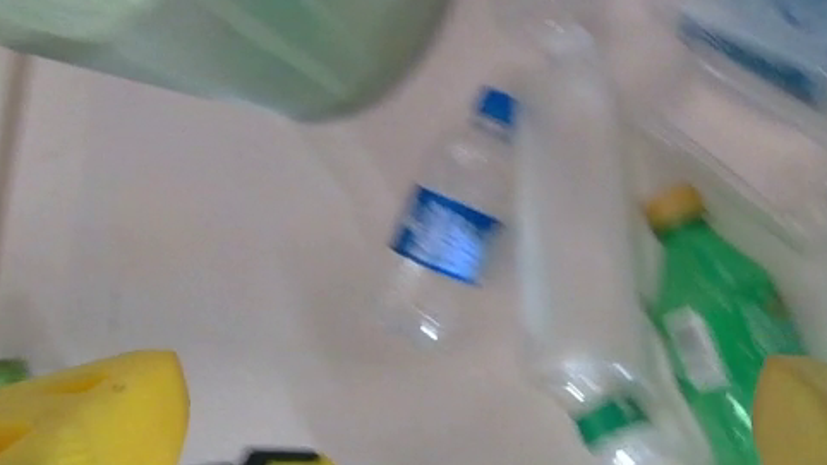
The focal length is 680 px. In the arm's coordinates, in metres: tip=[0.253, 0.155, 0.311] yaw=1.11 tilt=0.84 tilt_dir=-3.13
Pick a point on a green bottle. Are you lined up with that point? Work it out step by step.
Green bottle: pixel (718, 313)
Spot straight below the gripper: (714, 344)
Gap right in the image ≈ 0.002 m
Gap up in the image ≈ 0.013 m
Image right, in the arm's axes = (cos(yaw), sin(yaw)) = (cos(1.11), sin(1.11)) = (0.445, 0.896)
Image up, in the arm's axes = (-sin(yaw), cos(yaw)) = (-0.896, 0.445)
Move = gap right × image right + gap up × image up = 0.002 × (0.445, 0.896) + 0.013 × (-0.896, 0.445) = (-0.011, 0.008) m
Goal = tip + move = (0.253, 0.155) + (-0.011, 0.008) = (0.242, 0.163) m
Distance to move = √((-0.011)² + 0.008²) = 0.014 m
Lined up (within 0.02 m)? 0.014 < 0.02, so yes
